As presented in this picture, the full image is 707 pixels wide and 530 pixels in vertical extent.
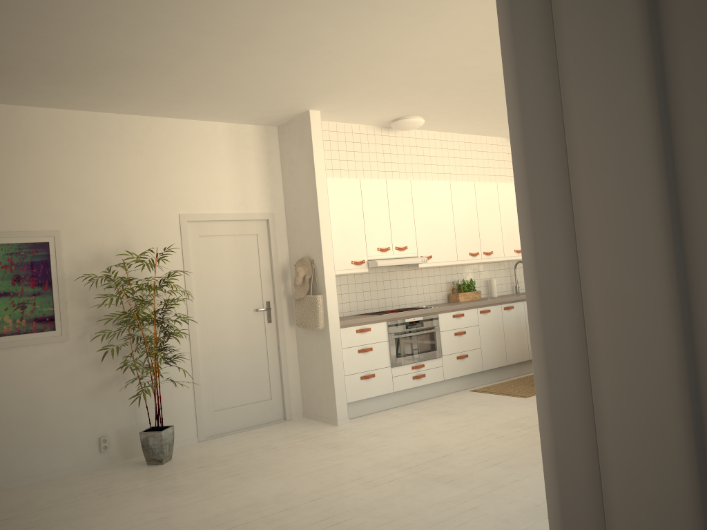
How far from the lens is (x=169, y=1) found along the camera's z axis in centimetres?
332

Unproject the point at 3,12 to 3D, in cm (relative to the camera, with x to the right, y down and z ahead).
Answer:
(-188, -133, 328)

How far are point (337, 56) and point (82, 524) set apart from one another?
11.3 feet

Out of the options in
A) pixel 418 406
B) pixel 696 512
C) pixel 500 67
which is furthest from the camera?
pixel 418 406

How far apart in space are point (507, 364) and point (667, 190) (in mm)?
6865

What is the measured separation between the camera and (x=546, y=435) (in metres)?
0.61

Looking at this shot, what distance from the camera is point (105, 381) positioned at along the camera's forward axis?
16.4ft

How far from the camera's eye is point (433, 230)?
22.3 feet

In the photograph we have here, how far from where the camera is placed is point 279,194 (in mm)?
6085

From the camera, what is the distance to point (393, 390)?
19.7 feet

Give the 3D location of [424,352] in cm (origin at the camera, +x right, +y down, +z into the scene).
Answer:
(73, 95, 627)

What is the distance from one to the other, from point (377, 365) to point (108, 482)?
2.56 metres

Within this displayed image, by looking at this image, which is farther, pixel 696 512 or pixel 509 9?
pixel 509 9

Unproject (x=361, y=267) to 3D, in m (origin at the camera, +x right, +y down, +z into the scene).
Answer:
(0.08, 0.07, 6.18)

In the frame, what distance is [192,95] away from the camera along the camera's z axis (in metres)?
4.93

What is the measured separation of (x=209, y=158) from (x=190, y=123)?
35 centimetres

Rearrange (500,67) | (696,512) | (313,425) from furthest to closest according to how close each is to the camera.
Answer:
(313,425) > (500,67) > (696,512)

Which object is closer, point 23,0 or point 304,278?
point 23,0

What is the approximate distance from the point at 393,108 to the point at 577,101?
5.50m

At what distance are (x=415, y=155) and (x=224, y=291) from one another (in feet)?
8.55

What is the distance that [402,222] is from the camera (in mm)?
6545

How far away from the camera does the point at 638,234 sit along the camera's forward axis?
1.52ft

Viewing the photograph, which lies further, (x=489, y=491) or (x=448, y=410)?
(x=448, y=410)
